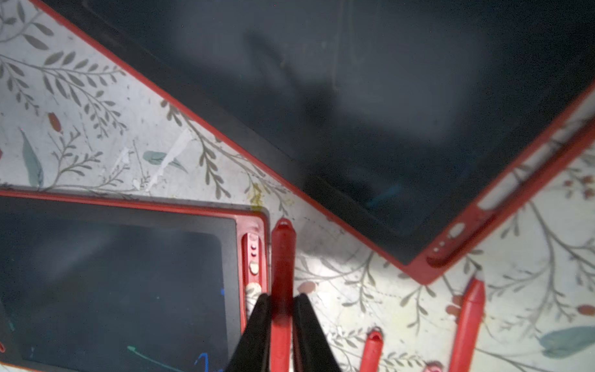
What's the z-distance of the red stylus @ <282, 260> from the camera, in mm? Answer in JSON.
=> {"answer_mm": 85}
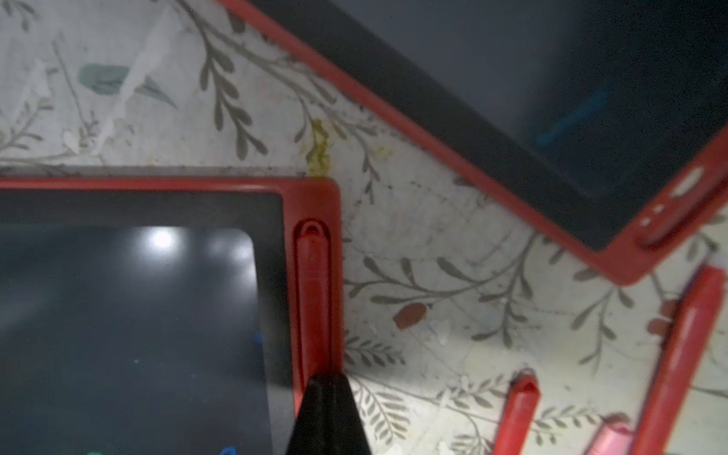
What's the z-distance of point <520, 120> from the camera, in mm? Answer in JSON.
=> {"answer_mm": 74}
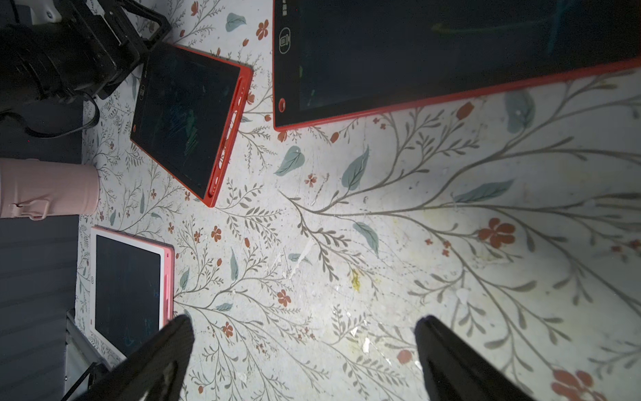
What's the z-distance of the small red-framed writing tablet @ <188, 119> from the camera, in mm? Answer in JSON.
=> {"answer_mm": 268}
